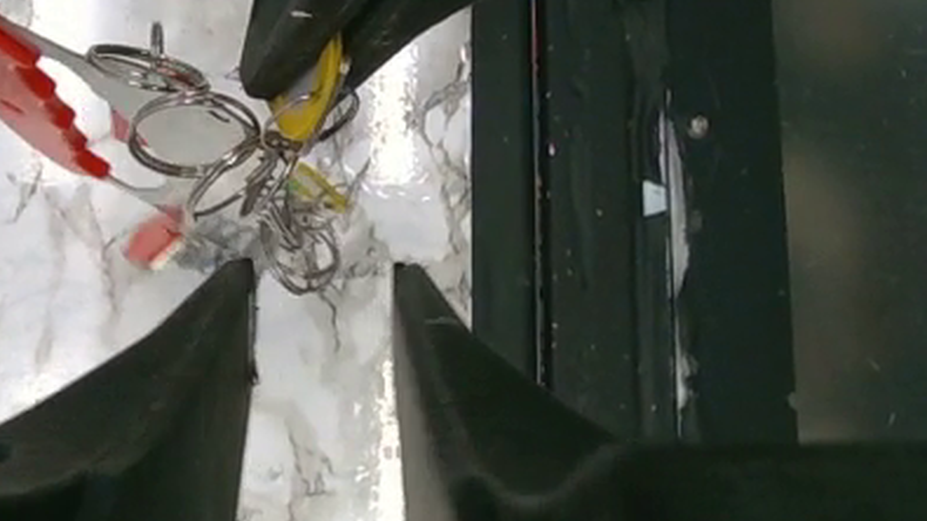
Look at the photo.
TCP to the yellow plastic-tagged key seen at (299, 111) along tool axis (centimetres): 2.8
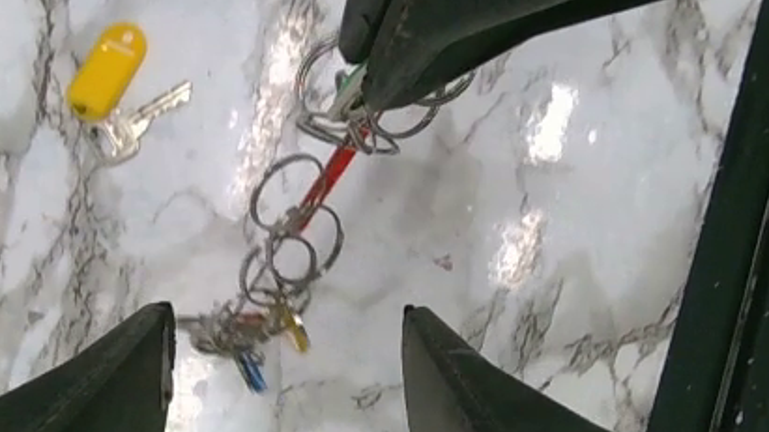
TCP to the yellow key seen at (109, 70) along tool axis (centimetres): 18.6
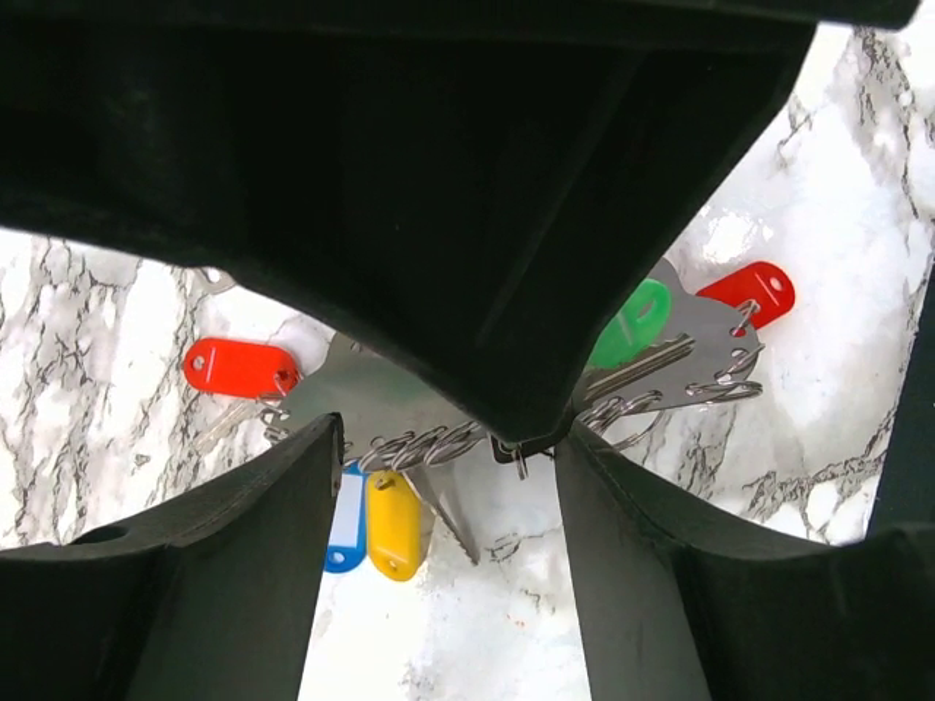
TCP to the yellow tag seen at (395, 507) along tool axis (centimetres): 0.9
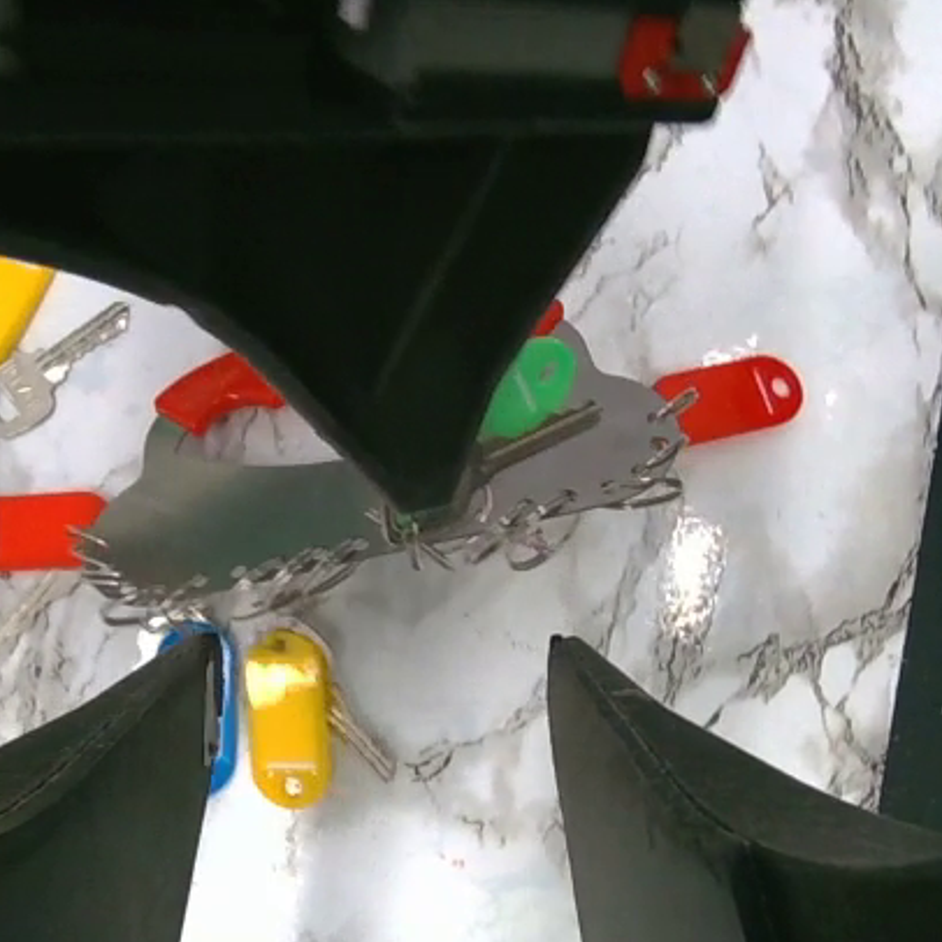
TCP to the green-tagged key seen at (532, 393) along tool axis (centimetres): 5.4
